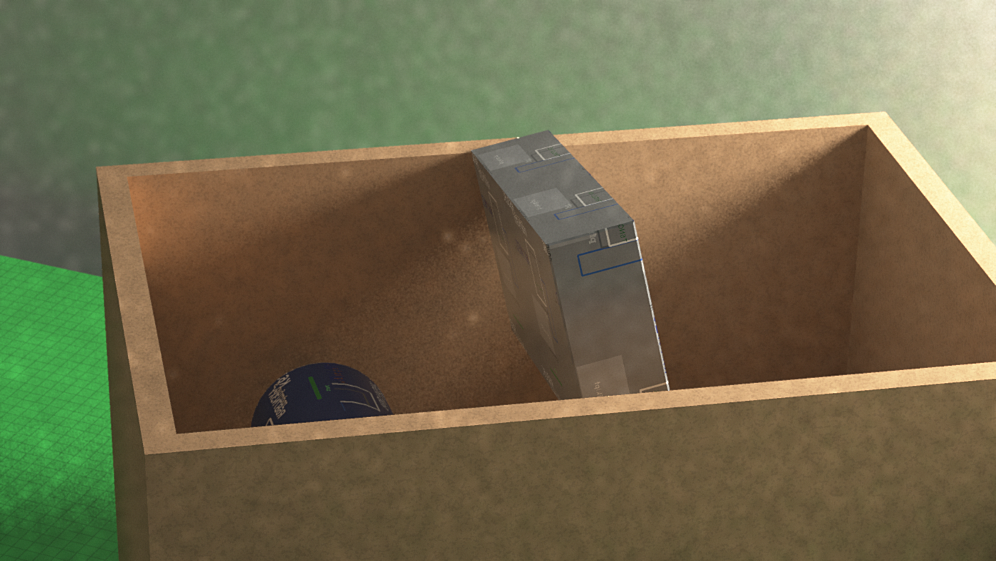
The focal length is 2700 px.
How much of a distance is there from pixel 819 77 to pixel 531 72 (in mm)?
170

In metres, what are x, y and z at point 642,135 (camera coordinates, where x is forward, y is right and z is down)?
(1.279, 0.068, -0.069)

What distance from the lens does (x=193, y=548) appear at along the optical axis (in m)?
1.036

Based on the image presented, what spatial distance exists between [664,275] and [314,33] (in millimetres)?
355

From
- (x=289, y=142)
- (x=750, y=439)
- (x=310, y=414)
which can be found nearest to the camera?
(x=750, y=439)

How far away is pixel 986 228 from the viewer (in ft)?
4.798

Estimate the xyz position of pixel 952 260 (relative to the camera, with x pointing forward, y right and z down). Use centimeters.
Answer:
(119.7, 20.1, -0.9)

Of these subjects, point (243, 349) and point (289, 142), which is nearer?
point (243, 349)

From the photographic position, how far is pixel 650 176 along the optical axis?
1.284 meters

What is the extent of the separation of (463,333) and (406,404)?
46mm

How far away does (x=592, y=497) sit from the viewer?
1062 mm

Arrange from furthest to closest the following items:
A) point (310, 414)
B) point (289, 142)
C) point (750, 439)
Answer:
point (289, 142) > point (310, 414) > point (750, 439)

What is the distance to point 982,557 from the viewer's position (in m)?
1.114

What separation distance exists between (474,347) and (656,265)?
97mm

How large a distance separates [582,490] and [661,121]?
1.598 ft

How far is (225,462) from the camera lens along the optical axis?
3.350 ft

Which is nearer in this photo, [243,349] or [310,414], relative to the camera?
[310,414]

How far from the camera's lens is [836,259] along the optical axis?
132.6cm

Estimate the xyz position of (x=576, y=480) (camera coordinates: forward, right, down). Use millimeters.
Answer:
(1057, 31, 78)

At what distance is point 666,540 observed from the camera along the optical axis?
1079mm

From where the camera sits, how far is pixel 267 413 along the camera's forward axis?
121.9 centimetres

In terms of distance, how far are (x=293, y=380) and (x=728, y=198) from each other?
23.2 cm

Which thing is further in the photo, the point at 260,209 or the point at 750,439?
the point at 260,209
